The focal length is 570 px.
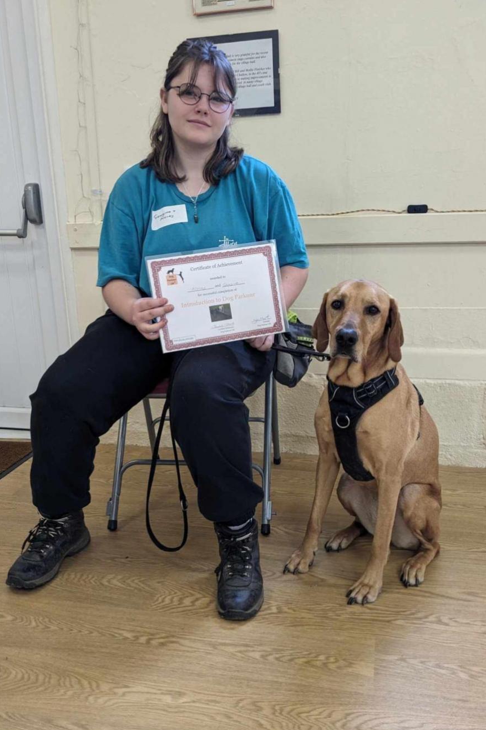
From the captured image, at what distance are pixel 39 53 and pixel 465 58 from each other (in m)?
1.79

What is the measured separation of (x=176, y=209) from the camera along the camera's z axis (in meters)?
1.82

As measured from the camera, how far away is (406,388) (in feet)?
5.89

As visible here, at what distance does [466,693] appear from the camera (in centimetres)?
136

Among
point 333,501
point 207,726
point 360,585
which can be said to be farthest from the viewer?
point 333,501

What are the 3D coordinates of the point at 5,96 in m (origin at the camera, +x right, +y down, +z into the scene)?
(-1.11, -1.26, 2.70)

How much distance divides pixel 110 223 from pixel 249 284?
1.75 feet

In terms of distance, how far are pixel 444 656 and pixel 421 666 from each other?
0.25ft

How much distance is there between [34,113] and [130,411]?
146 cm

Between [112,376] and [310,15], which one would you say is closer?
[112,376]

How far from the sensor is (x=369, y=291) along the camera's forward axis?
1651 mm

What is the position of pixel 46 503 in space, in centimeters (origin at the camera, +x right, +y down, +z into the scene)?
(-61, 43, 177)

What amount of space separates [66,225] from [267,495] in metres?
1.56

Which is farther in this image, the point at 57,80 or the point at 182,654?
the point at 57,80

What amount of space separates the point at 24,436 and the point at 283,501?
1.54m

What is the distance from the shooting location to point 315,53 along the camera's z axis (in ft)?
7.75

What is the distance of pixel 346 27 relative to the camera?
2.32 metres

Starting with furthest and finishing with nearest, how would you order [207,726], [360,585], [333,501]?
1. [333,501]
2. [360,585]
3. [207,726]

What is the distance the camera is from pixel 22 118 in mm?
2699

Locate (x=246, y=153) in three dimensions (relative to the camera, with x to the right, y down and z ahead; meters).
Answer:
(0.02, -0.92, 2.51)

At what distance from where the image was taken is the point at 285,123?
2448 mm

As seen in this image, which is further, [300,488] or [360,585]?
[300,488]

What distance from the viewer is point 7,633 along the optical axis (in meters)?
1.57
